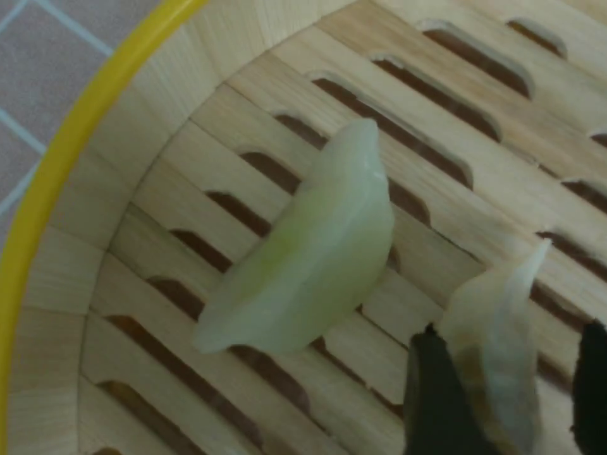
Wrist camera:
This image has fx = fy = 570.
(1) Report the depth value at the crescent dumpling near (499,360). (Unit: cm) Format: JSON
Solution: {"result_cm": 13.2}
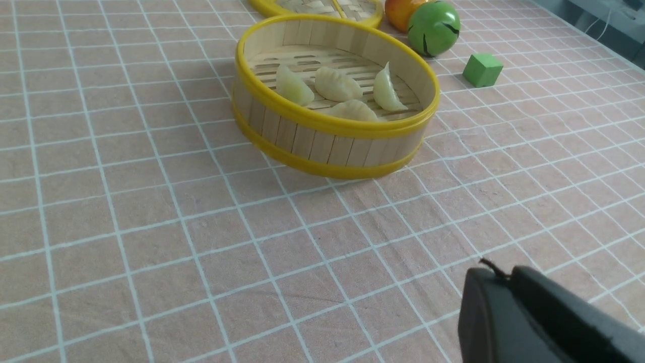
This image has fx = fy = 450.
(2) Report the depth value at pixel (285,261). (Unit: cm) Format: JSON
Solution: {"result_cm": 37.9}
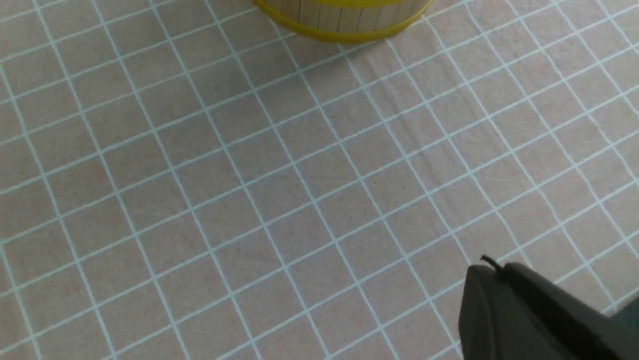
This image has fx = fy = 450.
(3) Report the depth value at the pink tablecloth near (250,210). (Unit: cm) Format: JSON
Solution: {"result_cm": 39.2}
